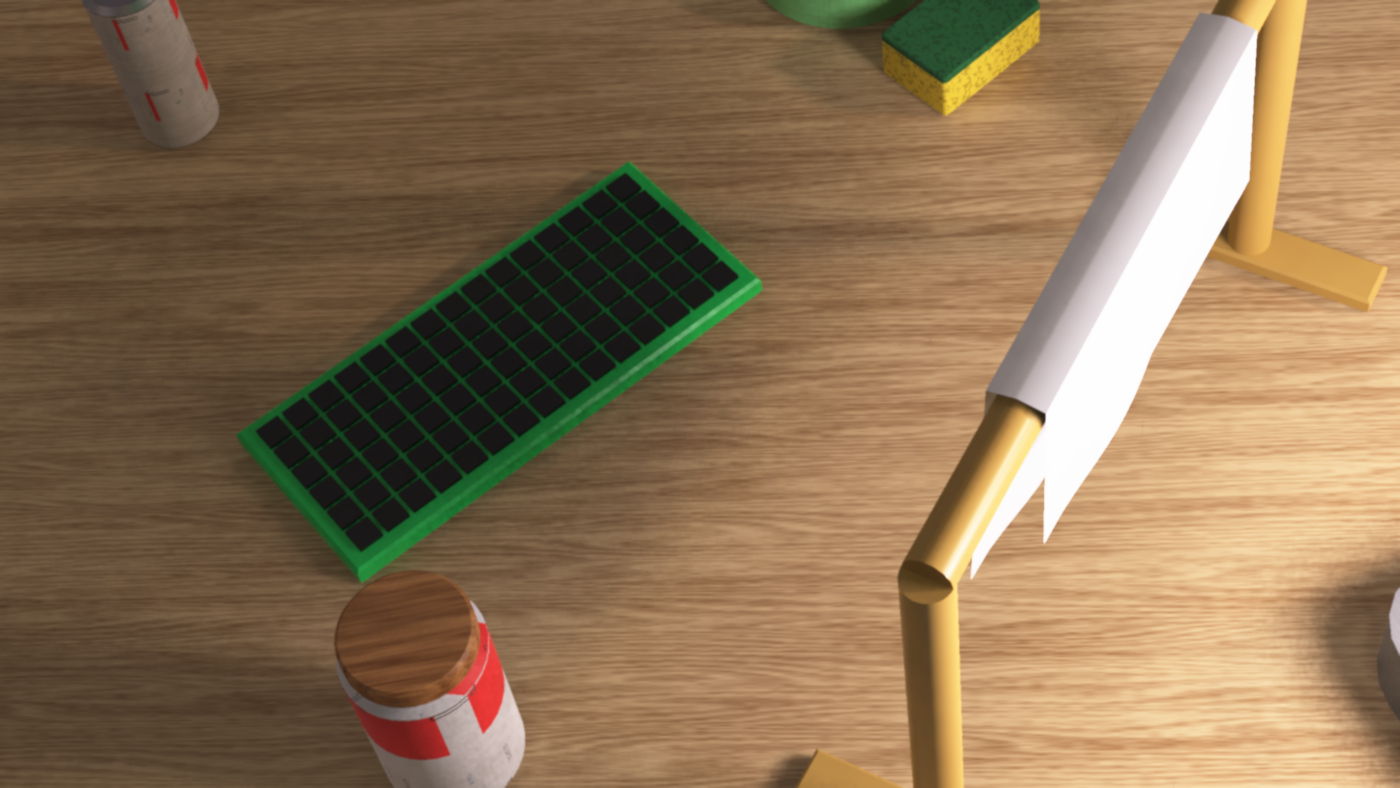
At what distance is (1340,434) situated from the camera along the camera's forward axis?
4.447 ft

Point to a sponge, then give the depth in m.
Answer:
(957, 46), 1.499 m

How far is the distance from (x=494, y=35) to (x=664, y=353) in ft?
0.982

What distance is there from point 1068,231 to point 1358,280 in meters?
0.174

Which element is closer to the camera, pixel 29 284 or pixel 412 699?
pixel 412 699

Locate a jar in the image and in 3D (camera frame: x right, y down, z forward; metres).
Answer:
(428, 684), at (-0.133, 0.143, 1.172)

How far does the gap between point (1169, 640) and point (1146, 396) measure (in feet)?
0.523

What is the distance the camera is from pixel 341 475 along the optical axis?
139.1 cm

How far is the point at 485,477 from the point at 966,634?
0.293m

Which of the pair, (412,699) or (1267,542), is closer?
(412,699)

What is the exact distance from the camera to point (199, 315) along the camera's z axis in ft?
4.889

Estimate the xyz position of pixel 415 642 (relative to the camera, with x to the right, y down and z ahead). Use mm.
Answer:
(-141, 123, 1185)

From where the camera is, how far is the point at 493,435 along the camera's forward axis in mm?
1396

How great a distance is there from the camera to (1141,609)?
1.307 meters

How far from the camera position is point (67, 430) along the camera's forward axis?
57.13 inches

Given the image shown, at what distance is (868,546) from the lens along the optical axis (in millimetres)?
1347

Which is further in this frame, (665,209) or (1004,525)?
(665,209)

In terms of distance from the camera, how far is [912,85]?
1.521 m

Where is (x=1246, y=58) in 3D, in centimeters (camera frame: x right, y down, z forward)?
(26.3, -16.1, 114.8)
